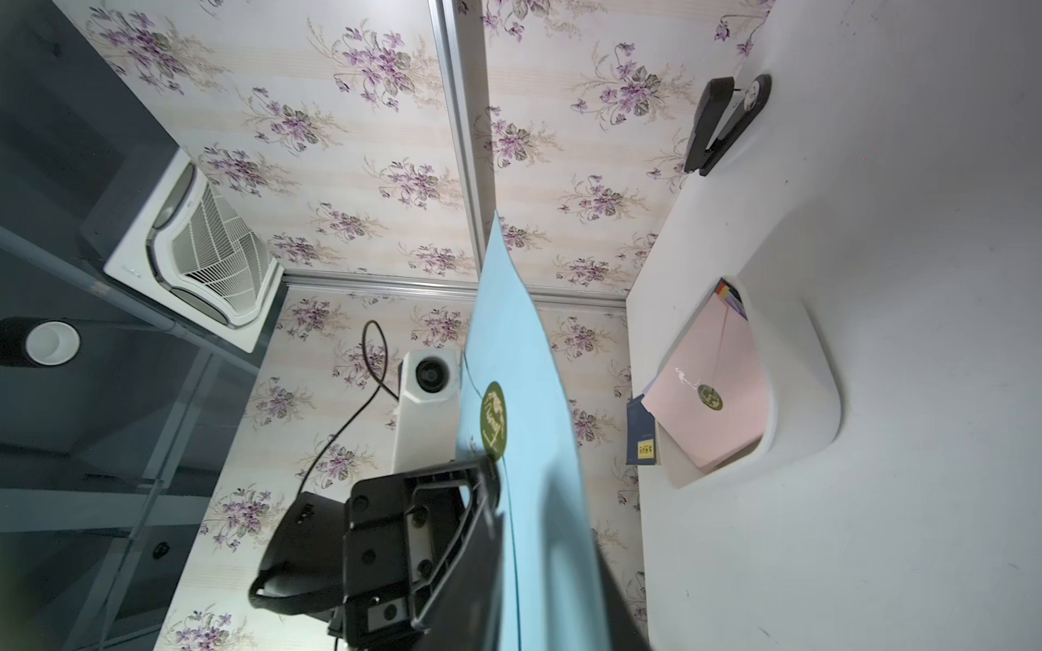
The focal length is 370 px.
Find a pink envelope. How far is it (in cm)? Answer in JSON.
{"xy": [716, 395], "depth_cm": 36.8}
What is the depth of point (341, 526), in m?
0.238
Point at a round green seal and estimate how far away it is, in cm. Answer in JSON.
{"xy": [494, 421], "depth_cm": 15.4}
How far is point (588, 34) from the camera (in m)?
0.497
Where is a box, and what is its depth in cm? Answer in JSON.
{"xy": [811, 395], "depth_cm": 27.5}
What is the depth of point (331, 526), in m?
0.238
